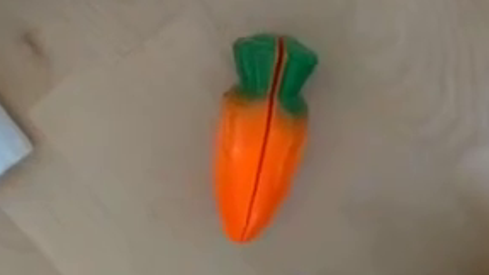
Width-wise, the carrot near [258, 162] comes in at 4 cm.
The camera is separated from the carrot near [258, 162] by 22 cm.
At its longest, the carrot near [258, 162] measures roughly 9 cm.
